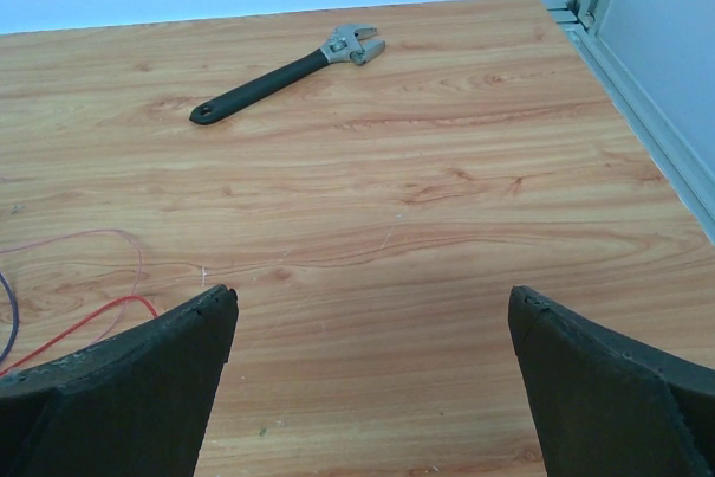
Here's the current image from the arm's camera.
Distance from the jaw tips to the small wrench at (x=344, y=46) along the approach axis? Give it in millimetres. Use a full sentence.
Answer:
The approach-axis offset between the TCP and the small wrench at (x=344, y=46) is 317 mm.
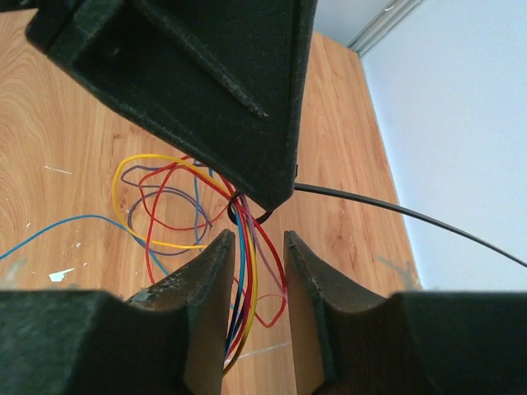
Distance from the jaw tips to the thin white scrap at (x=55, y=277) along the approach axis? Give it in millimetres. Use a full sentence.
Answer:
The approach-axis offset between the TCP and the thin white scrap at (x=55, y=277) is 32 mm.
